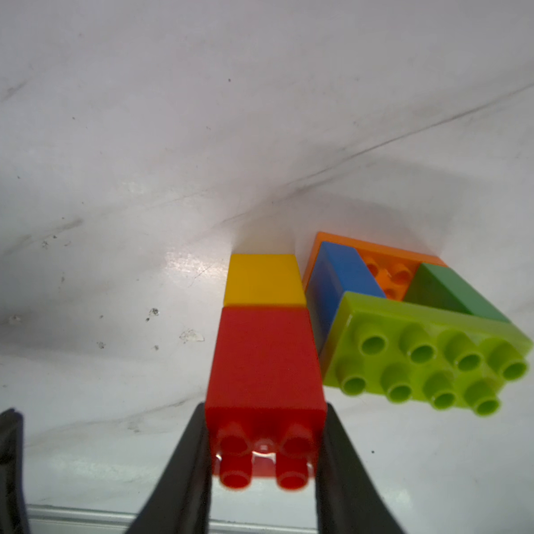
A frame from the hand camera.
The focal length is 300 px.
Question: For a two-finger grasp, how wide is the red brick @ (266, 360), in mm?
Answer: About 30 millimeters

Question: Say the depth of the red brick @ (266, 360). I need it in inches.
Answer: About 3.4 inches

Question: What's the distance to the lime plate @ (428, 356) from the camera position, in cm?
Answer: About 9.4 centimeters

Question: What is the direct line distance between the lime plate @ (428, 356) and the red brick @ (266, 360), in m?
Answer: About 0.052 meters

